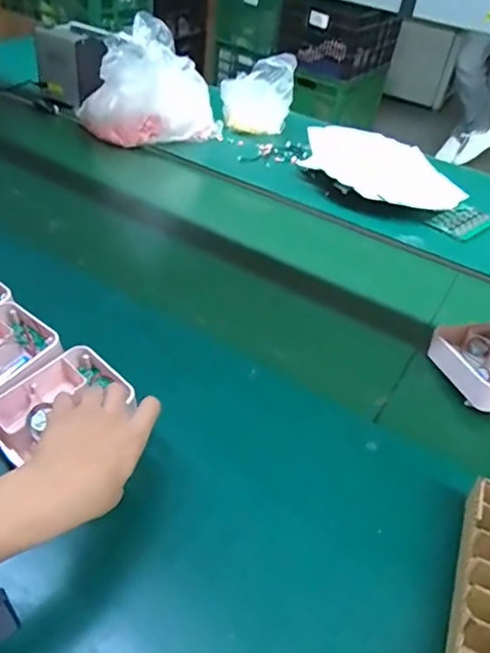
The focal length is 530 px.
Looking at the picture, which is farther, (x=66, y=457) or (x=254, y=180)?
(x=254, y=180)

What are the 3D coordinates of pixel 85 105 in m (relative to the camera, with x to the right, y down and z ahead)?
(-0.349, -0.485, 1.171)

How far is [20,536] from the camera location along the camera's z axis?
36.9 cm

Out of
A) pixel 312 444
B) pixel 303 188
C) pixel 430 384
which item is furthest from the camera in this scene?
pixel 303 188

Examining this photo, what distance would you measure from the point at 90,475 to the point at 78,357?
0.662 feet

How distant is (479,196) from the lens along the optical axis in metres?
1.068

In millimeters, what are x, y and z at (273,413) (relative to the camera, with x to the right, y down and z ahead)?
(33, 102, 627)

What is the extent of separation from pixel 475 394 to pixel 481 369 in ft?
0.170

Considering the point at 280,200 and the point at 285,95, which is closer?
the point at 280,200

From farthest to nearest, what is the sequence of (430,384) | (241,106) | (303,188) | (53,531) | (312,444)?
(241,106) → (303,188) → (430,384) → (312,444) → (53,531)

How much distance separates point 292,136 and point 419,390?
780mm

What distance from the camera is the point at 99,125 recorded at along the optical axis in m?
1.120

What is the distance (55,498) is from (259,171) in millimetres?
884

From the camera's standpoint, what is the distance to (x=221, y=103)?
3.889 ft

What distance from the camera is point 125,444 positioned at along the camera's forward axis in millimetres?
439

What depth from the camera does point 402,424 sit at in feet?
2.054

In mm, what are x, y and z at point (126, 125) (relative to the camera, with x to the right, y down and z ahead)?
(-246, -419, 1109)

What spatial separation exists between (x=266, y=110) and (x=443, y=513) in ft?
3.185

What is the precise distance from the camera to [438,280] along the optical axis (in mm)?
877

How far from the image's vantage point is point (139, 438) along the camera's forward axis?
0.450m

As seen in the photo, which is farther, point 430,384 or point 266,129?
point 266,129

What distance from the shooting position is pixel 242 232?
1.135 m

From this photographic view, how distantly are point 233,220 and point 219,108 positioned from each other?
0.263 meters
